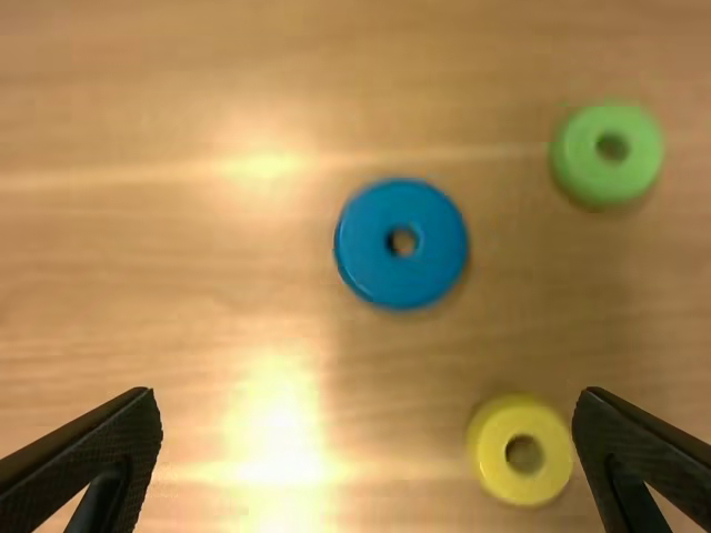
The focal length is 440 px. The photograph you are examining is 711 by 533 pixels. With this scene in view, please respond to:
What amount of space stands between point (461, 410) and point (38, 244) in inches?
9.88

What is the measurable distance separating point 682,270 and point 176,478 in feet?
0.932

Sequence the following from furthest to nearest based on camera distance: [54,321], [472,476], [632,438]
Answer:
[54,321] > [472,476] > [632,438]

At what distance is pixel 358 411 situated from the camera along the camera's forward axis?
223 millimetres

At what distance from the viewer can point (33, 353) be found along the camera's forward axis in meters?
0.236

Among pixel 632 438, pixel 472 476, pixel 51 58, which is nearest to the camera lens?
pixel 632 438

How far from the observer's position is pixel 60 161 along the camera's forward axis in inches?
9.88

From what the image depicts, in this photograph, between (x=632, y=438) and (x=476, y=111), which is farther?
(x=476, y=111)

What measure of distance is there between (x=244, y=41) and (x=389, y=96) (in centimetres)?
9.3

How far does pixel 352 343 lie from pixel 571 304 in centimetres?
11.5

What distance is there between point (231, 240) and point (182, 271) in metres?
0.032

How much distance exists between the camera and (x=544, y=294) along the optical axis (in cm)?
22.6

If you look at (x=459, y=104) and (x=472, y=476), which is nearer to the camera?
(x=472, y=476)

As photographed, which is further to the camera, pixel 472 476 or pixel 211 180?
pixel 211 180

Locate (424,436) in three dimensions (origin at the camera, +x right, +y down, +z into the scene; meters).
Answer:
(0.033, 0.087, 0.219)

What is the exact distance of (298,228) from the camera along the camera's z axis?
23.8 centimetres

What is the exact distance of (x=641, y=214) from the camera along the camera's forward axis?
22.9cm

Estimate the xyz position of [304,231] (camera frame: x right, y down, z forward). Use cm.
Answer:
(-3.0, -1.8, 23.7)

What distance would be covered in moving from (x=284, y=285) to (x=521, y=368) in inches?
5.12

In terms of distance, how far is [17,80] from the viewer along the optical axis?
260 mm

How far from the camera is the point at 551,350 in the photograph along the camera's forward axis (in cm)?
22.2

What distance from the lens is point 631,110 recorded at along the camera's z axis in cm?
21.7

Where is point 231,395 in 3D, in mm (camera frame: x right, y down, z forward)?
(-67, 69, 227)
